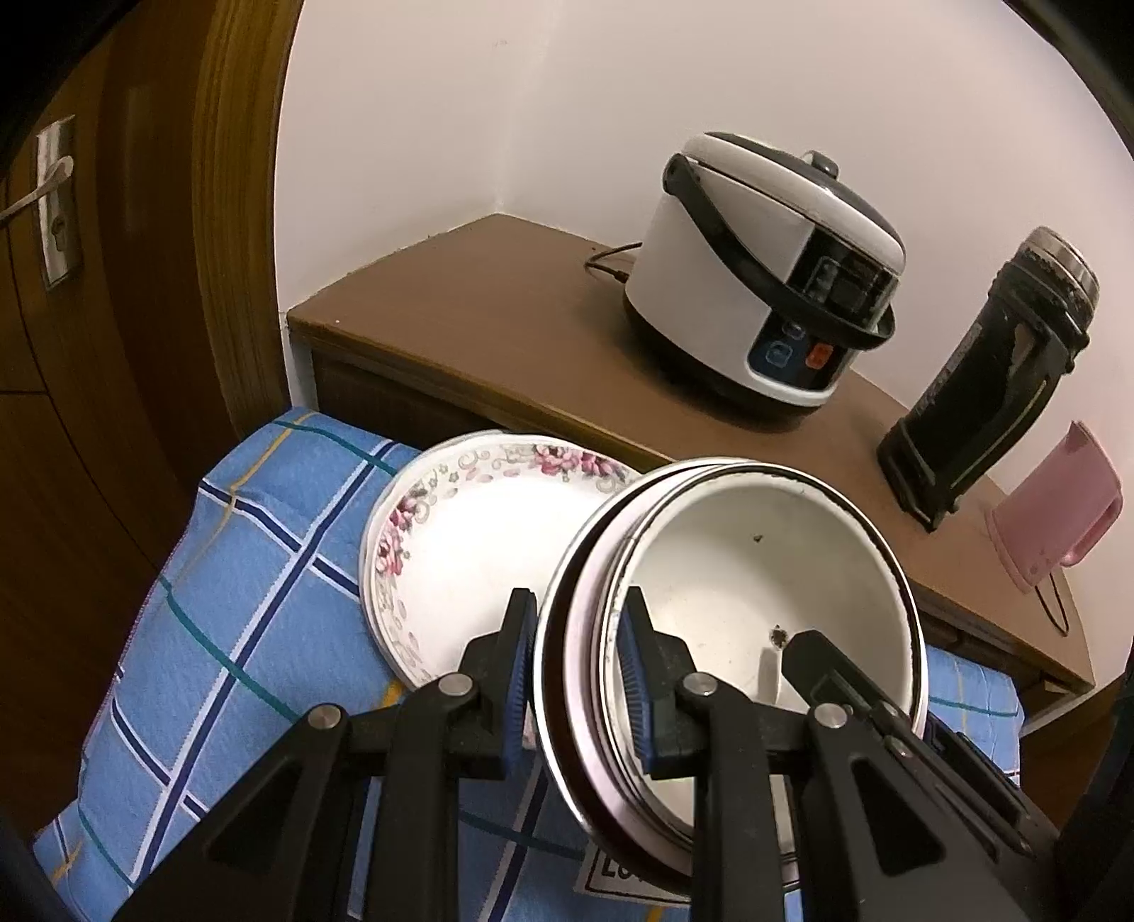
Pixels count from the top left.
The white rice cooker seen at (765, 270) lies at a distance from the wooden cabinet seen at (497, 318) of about 8 inches.
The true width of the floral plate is 4 inches.
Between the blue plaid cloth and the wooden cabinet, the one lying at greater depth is the wooden cabinet.
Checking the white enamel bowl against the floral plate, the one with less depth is the white enamel bowl.
